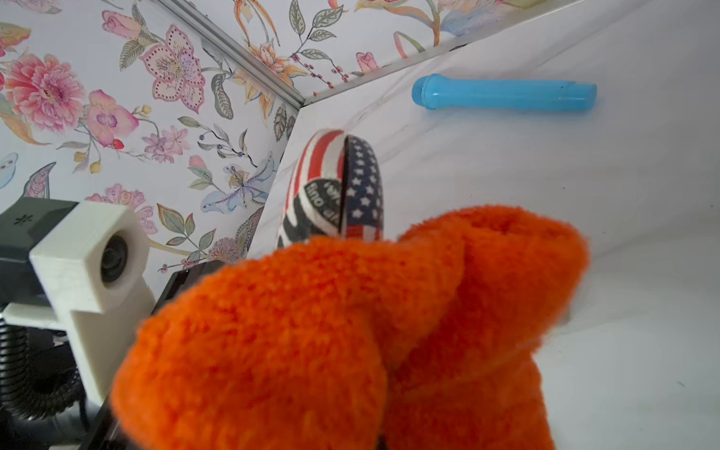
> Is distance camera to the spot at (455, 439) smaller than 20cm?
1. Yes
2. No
1.
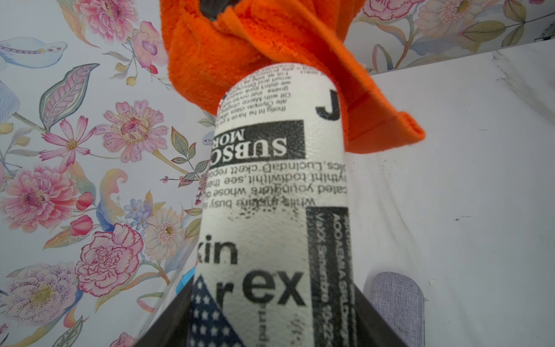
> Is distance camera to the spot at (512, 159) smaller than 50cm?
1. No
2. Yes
2.
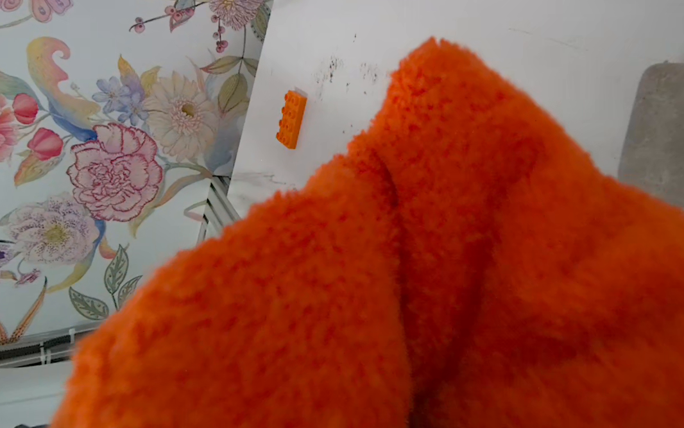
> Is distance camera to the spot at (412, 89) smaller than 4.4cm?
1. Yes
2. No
2.
